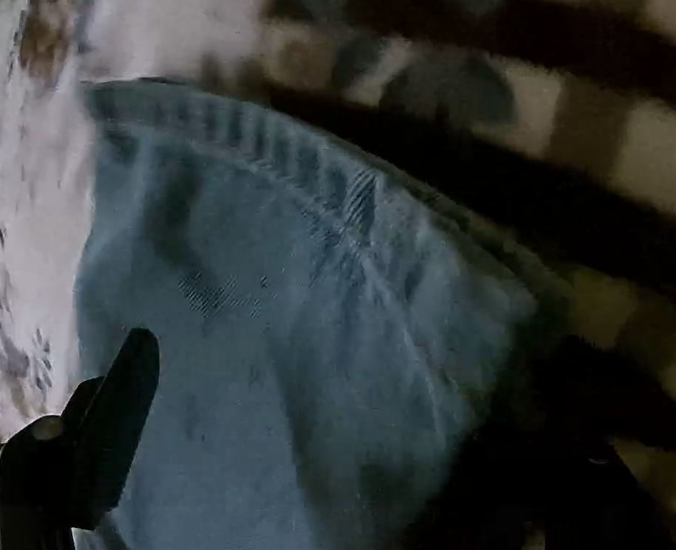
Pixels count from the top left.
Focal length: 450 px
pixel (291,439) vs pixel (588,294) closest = pixel (588,294)
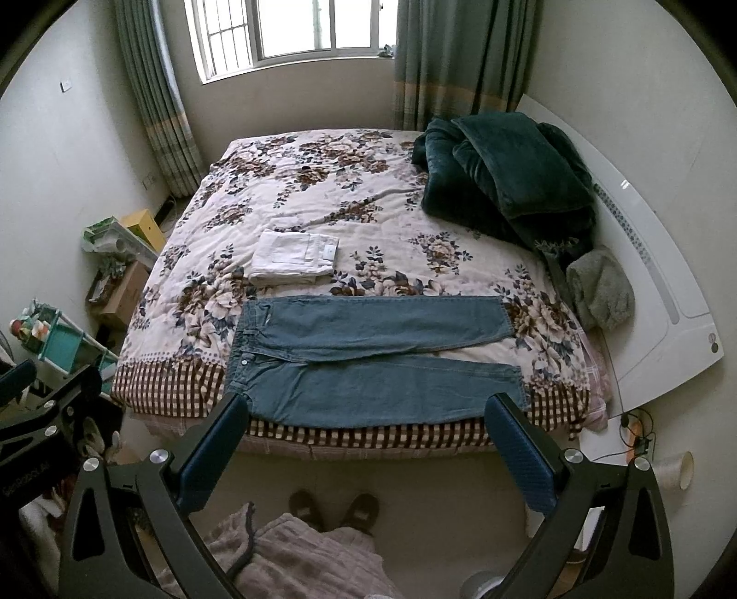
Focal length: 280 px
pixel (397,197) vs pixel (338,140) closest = pixel (397,197)
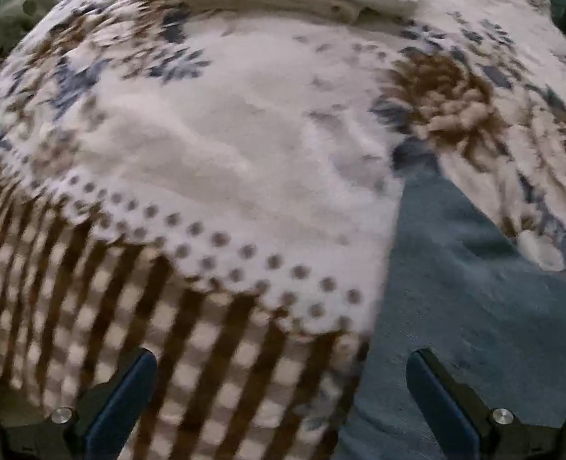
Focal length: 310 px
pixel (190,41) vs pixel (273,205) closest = pixel (273,205)
